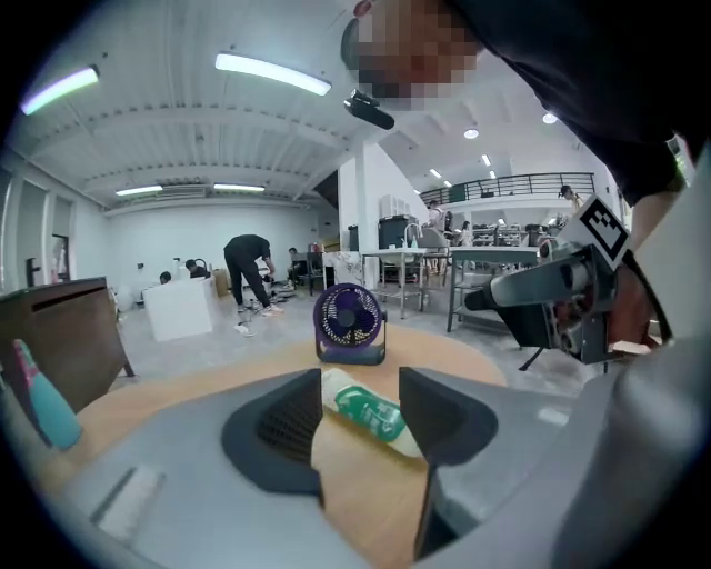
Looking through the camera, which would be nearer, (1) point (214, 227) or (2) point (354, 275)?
(2) point (354, 275)

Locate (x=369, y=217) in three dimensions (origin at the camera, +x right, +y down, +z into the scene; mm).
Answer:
(173, -1075, 2478)

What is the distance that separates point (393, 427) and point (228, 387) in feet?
1.08

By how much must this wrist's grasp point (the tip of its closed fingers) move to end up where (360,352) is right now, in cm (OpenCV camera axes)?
(-0.3, 10.0, 26.2)

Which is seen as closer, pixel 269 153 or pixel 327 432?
pixel 327 432

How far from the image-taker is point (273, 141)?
7.558 ft

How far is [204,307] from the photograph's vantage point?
145.7 centimetres

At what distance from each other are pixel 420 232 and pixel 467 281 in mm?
923

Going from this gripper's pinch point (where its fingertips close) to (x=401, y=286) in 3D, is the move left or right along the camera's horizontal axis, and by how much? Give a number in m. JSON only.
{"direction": "right", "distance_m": 0.478}

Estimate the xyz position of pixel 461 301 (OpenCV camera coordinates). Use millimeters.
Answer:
(1151, 169, 1691)

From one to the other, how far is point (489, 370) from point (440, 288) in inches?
70.25

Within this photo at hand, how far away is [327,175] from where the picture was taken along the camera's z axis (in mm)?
3486

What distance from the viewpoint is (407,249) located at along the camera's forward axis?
5.819 ft

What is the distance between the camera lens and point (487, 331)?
1368 mm

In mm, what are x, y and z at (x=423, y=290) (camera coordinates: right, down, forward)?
(825, 51, 2026)

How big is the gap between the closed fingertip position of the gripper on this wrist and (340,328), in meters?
0.25

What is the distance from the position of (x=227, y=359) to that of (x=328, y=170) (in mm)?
3877

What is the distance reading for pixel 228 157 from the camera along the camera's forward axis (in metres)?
2.40

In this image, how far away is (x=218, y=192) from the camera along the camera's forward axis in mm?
3405

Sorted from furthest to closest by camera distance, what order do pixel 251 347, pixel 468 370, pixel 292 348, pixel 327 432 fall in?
pixel 251 347 → pixel 292 348 → pixel 468 370 → pixel 327 432

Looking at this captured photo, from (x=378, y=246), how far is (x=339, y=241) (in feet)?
4.16

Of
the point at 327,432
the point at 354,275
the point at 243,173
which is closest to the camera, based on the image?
the point at 327,432

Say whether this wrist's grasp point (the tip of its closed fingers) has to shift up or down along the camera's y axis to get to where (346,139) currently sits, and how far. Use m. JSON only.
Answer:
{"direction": "up", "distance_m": 2.688}

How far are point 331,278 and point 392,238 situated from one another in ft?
3.66

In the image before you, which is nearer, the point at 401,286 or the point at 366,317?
the point at 366,317

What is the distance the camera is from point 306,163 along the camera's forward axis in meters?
3.31

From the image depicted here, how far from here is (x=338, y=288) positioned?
0.35 metres
